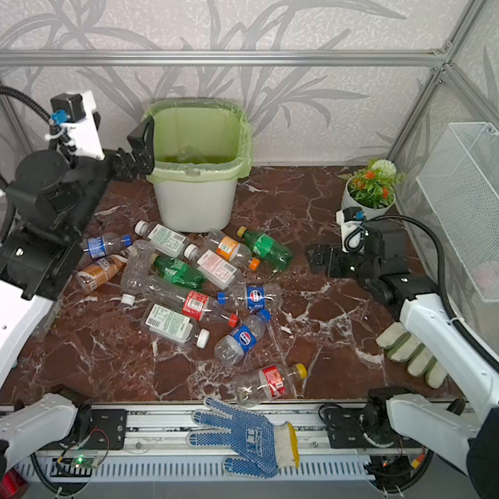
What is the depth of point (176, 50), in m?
0.97
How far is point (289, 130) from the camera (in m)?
1.19
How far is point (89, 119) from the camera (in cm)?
47.6
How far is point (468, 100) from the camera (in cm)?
89.9
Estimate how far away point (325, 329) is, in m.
0.89
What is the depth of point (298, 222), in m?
1.10
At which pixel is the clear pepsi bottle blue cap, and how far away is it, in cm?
(241, 341), 81.9 cm
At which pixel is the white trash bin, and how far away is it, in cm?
(183, 206), 99.3 cm
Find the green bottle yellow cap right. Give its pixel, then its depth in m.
(277, 256), 0.961 m
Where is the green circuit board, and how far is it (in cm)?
(80, 461), 72.0 cm
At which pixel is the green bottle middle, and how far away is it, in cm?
(177, 272), 94.7 cm
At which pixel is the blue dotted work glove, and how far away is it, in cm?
(269, 446), 72.5 cm
